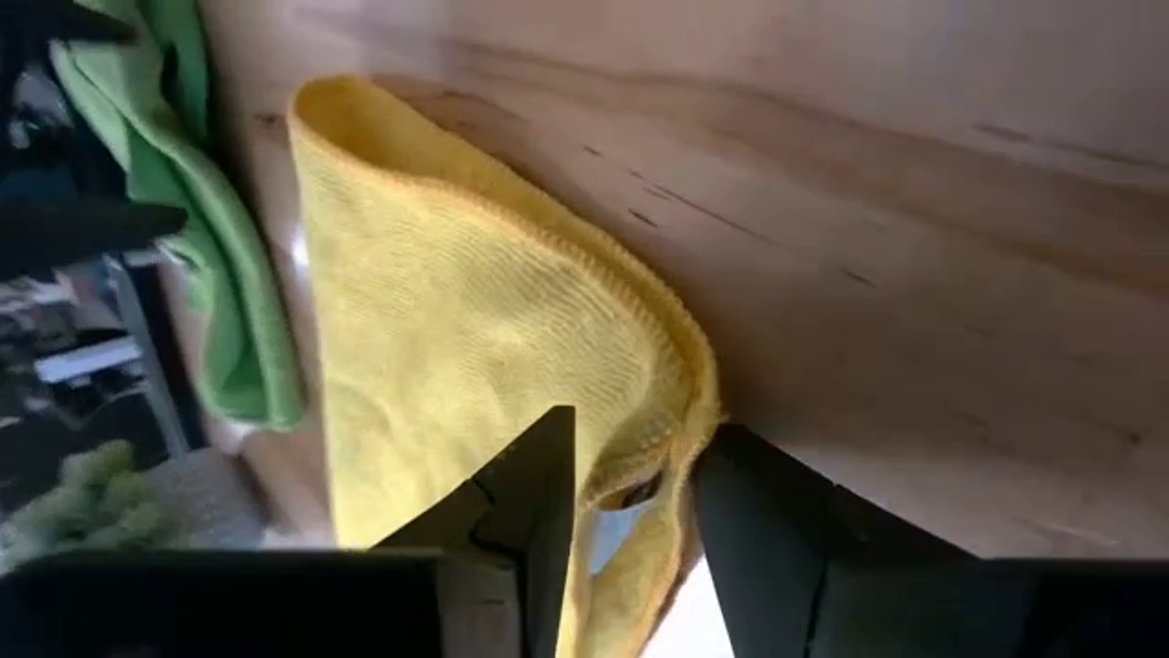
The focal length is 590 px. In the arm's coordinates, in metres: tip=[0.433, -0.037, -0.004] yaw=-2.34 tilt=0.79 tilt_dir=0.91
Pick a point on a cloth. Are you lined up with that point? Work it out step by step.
Cloth: pixel (497, 318)
Spot straight below the gripper: (643, 438)
Error right in the picture ≈ -0.044 m
Error up in the picture ≈ 0.011 m
Picture right, in the arm's axes = (cos(yaw), sin(yaw)) = (cos(-2.34), sin(-2.34)) = (-0.696, -0.718)
Picture up, in the arm's axes = (-sin(yaw), cos(yaw)) = (0.718, -0.696)
Move = error right × picture right + error up × picture up = -0.044 × (-0.696, -0.718) + 0.011 × (0.718, -0.696) = (0.039, 0.024) m
New position = tip + move = (0.433, -0.037) + (0.039, 0.024) = (0.472, -0.013) m
Length of the move = √(0.039² + 0.024²) = 0.046 m
Lined up (within 0.02 m)? 0.046 ≥ 0.02, so no
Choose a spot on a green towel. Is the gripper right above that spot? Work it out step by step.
Green towel: pixel (136, 84)
Spot straight below the gripper: (643, 438)
Error right in the picture ≈ -0.244 m
Error up in the picture ≈ 0.058 m
Picture right, in the arm's axes = (cos(yaw), sin(yaw)) = (cos(-2.34), sin(-2.34)) = (-0.696, -0.718)
Picture up, in the arm's axes = (-sin(yaw), cos(yaw)) = (0.718, -0.696)
Move = error right × picture right + error up × picture up = -0.244 × (-0.696, -0.718) + 0.058 × (0.718, -0.696) = (0.211, 0.135) m
New position = tip + move = (0.433, -0.037) + (0.211, 0.135) = (0.644, 0.098) m
Length of the move = √(0.211² + 0.135²) = 0.250 m
Lined up (within 0.02 m)? 0.250 ≥ 0.02, so no
